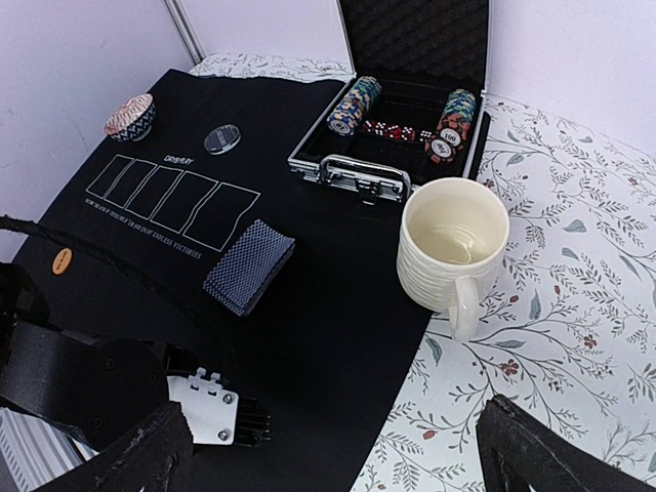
estimated depth of the spot at pixel (226, 29) = 65 cm
camera range to the spot at pixel (291, 42) = 61 cm
which nearer the spot at pixel (112, 148) vs the spot at pixel (353, 103) = the spot at pixel (353, 103)
the spot at pixel (601, 153) depth value = 37 cm
